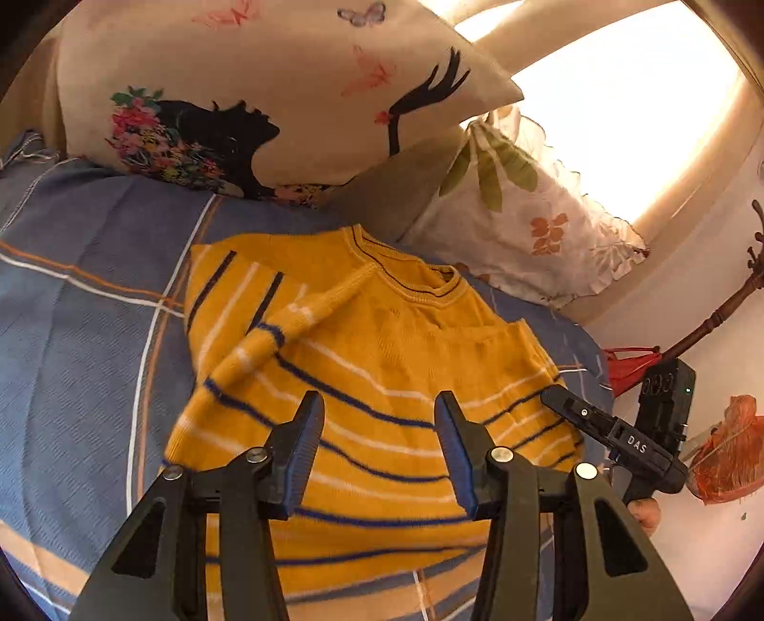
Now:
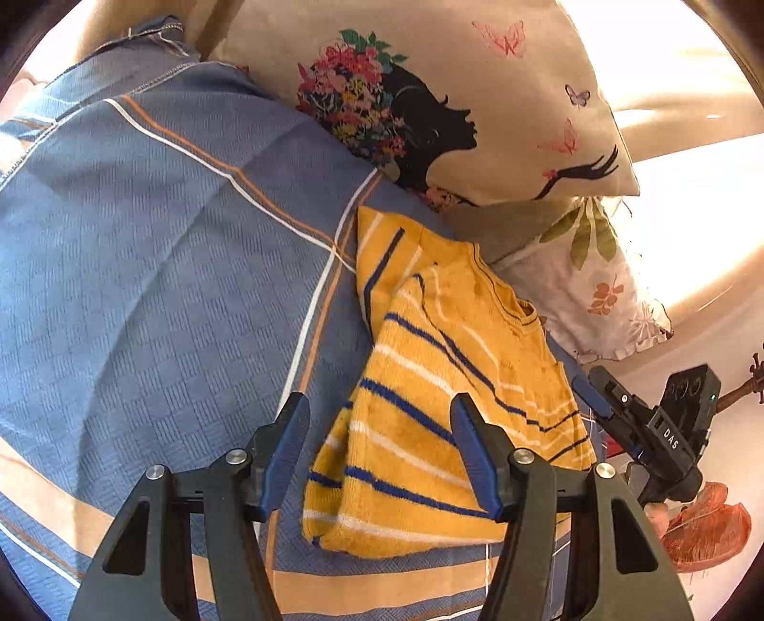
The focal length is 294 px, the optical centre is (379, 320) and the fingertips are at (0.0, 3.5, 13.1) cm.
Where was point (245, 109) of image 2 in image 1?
[81, 199]
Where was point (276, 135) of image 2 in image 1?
[109, 210]
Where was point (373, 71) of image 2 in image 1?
[149, 117]
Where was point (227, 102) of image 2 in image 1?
[65, 202]
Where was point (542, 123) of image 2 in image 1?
[326, 68]
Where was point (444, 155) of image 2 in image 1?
[255, 155]
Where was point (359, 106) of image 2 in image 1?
[161, 150]
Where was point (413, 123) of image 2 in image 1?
[207, 141]
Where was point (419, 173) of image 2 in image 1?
[251, 181]
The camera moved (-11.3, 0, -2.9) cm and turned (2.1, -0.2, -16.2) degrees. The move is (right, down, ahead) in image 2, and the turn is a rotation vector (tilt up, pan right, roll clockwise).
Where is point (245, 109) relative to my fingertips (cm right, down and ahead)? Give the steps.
Match in image 1: (81, 199)
Lens distortion: too large to triangulate
Depth ≈ 16.6 cm
Right of the camera ≈ -10.4 cm
Down from the camera ≈ -16.4 cm
From the fingertips = (right, down, depth) - fingertips = (-10.4, -16.4, 16.6) - (0.0, 3.5, 13.1) = (-10.4, -19.9, 3.5) cm
Between the fingers? no
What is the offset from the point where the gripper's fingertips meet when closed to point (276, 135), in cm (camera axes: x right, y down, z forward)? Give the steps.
Match in image 1: (109, 210)
Lens distortion: too large to triangulate
Depth ≈ 18.2 cm
Right of the camera ≈ -7.9 cm
Down from the camera ≈ -14.1 cm
From the fingertips = (right, down, depth) - fingertips = (-7.9, -14.1, 18.2) - (0.0, 3.5, 13.1) = (-7.9, -17.6, 5.1) cm
Between the fingers? no
